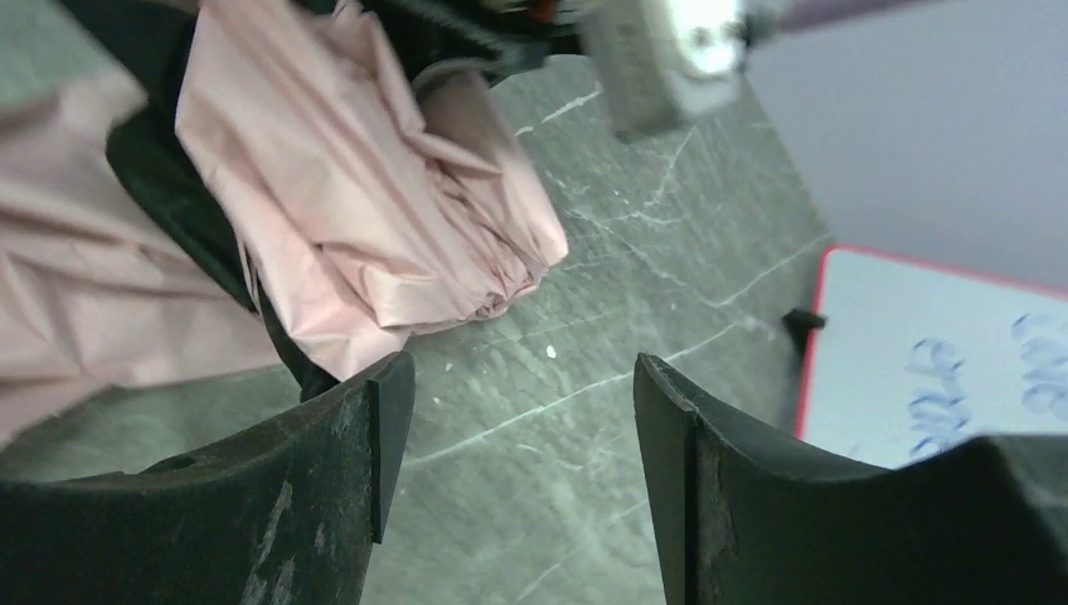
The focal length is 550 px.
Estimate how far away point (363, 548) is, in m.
0.111
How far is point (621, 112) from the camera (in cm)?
16.0
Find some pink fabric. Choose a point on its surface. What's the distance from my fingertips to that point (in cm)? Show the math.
Where the fingertips would meet: pixel (522, 368), depth ≈ 14.9 cm
Pink fabric: pixel (383, 201), depth ≈ 19.7 cm
Forward = object depth − fingertip depth = 19.7 − 14.9 = 4.8 cm
Right of the fingertips ≈ -5.2 cm
Down from the fingertips ≈ -5.4 cm
Total distance = √(forward² + right² + down²) = √(4.8² + (-5.2)² + (-5.4)²) = 8.9 cm
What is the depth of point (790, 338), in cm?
51.2
